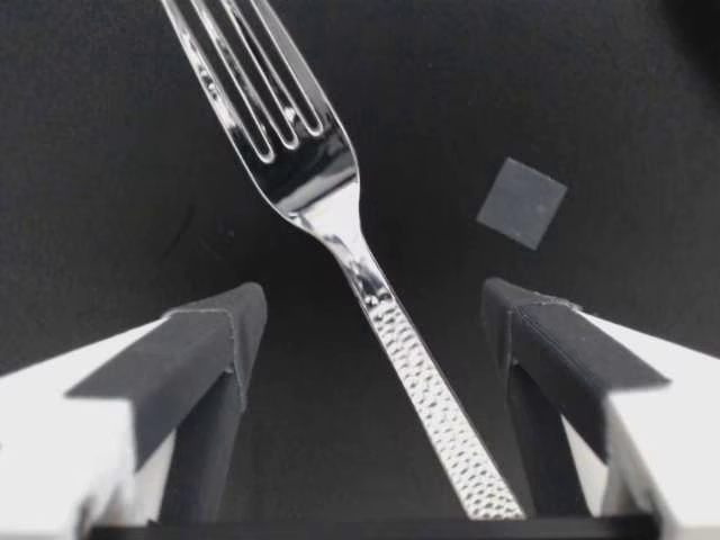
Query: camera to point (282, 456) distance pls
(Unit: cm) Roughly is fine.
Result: 19
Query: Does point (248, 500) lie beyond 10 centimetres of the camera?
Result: Yes.
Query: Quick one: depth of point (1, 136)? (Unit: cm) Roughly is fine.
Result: 17
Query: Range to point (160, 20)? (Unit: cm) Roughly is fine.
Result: 17
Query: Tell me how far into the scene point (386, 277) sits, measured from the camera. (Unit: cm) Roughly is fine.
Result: 18
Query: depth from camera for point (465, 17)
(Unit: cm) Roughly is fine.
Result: 17
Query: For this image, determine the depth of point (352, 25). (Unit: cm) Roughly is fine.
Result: 17
